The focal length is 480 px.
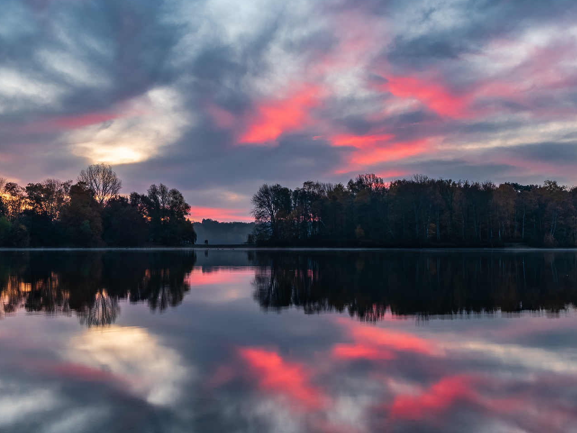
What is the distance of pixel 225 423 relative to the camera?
634 centimetres

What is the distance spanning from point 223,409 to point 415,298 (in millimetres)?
14203

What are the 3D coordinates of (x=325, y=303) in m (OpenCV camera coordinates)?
(1.44, 3.38, 18.59)

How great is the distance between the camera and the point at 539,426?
20.9 feet

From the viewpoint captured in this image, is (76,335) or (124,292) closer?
(76,335)

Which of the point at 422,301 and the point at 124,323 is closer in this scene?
the point at 124,323

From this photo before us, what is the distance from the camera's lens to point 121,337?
1180cm

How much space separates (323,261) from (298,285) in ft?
83.4

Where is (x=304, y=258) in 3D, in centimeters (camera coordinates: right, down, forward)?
(198, 517, 5843)

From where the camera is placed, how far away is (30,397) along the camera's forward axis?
7.37m

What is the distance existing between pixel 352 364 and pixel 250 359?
212 cm

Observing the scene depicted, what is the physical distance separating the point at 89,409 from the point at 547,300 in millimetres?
18338

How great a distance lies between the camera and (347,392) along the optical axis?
7.69 meters

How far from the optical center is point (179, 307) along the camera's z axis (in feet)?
56.6

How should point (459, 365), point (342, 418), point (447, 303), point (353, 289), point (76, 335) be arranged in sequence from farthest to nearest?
point (353, 289) → point (447, 303) → point (76, 335) → point (459, 365) → point (342, 418)

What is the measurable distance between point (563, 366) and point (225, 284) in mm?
18655

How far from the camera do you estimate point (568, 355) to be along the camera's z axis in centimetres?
1027

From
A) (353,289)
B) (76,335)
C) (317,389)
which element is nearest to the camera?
(317,389)

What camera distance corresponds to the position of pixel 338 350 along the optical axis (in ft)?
35.0

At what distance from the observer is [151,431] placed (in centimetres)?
605

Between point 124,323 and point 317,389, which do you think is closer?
point 317,389

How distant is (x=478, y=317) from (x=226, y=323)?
7935 mm

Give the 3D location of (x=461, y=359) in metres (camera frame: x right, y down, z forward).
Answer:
(3.57, 2.96, 9.82)
